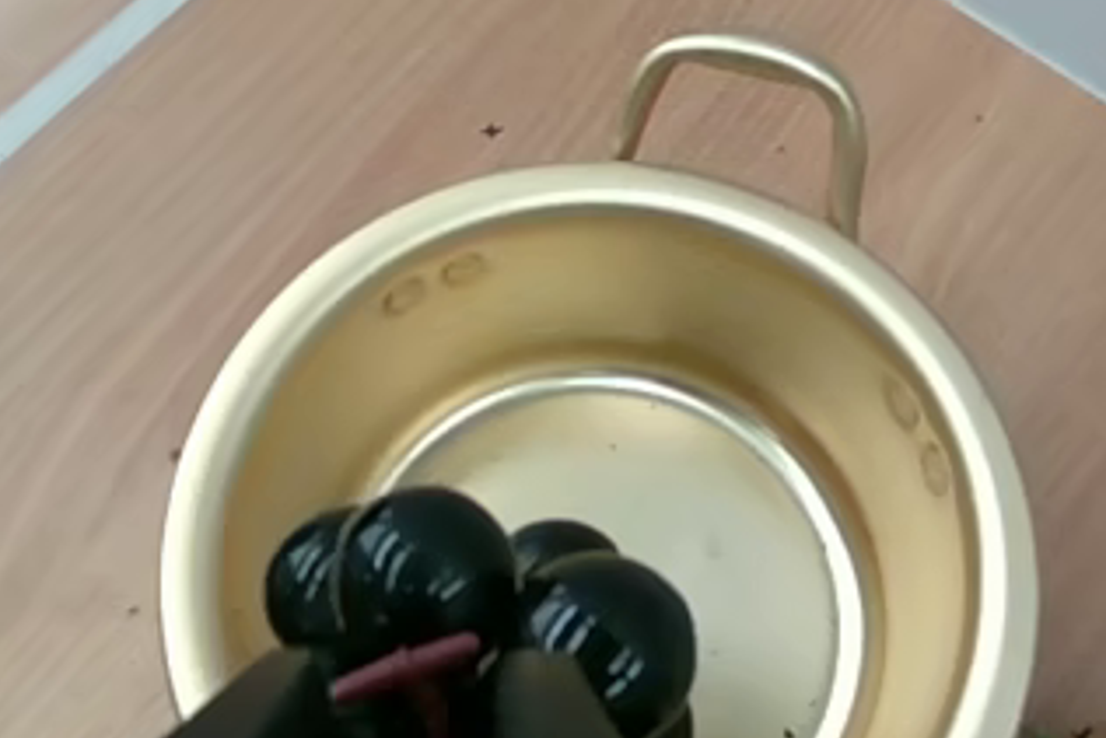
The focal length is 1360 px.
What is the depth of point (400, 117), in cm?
37.8
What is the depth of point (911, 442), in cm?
26.6
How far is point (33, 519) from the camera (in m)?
0.334
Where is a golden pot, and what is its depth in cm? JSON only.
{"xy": [635, 348], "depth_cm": 30.8}
